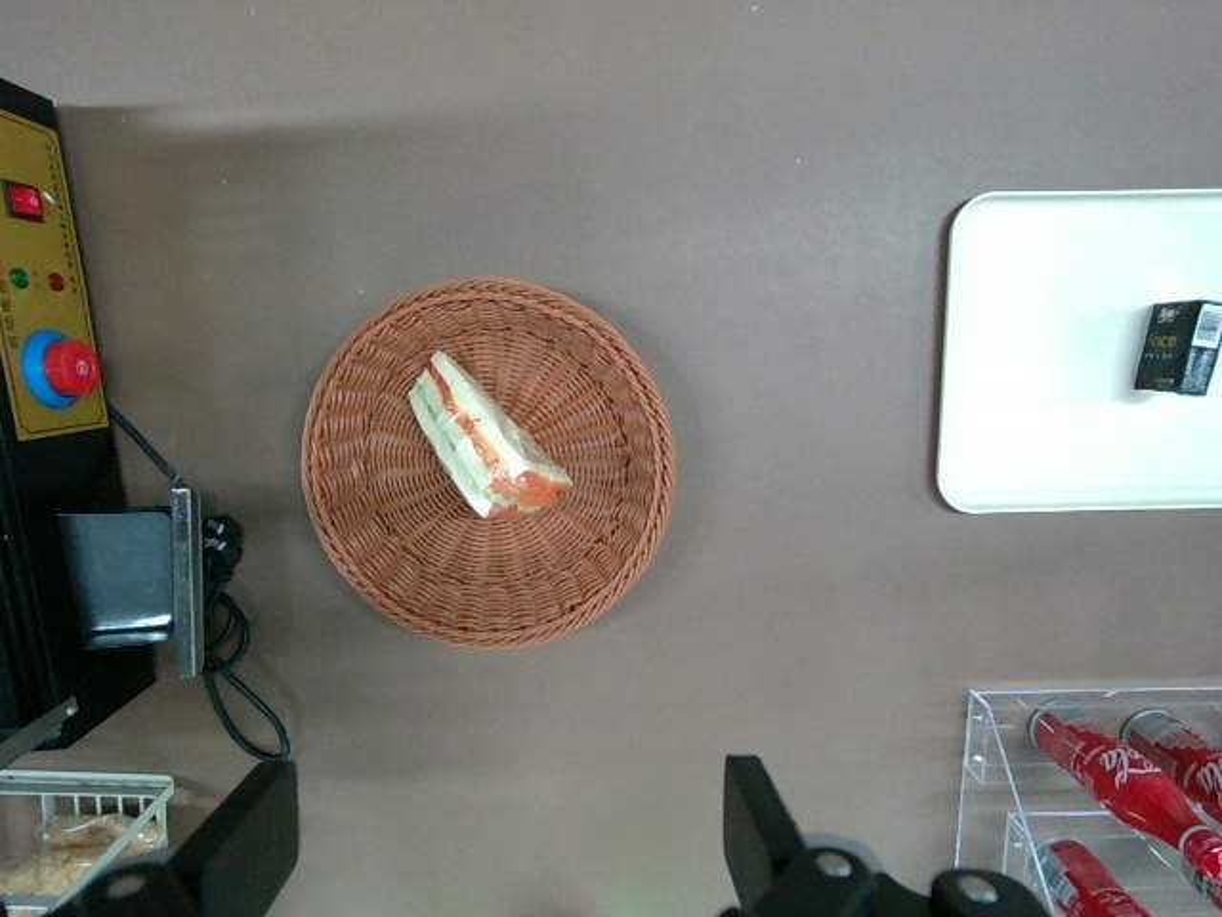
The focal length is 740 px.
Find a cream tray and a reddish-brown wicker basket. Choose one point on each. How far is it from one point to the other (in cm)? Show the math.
Cream tray: pixel (1032, 383), depth ≈ 62.5 cm
Reddish-brown wicker basket: pixel (363, 535), depth ≈ 60.2 cm
Gap in the image plane ≈ 57.2 cm
Depth gap = 62.5 - 60.2 = 2.3 cm
Distance = sqrt(gap in the image plane^2 + depth gap^2) = sqrt(57.2^2 + 2.3^2) = 57.2 cm
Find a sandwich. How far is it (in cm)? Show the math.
Location: (487, 440)
Edges: (448, 474), (506, 416)
Size in the image = sqrt((506 - 448)^2 + (474 - 416)^2) = 82 px
Real size ≈ 6.0 cm
Distance from the camera = focal length * real size / size in the image = 740 * 6.0 / 82 = 54.1 cm
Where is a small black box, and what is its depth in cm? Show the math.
Location: (1179, 348)
Edges: (1174, 392), (1184, 303)
Size in the image = sqrt((1184 - 1174)^2 + (392 - 303)^2) = 90 px
Real size ≈ 7.1 cm
Distance from the camera = focal length * real size / size in the image = 740 * 7.1 / 90 = 58.4 cm
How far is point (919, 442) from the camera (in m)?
0.634
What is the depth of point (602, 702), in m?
0.675
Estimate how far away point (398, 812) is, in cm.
69.3
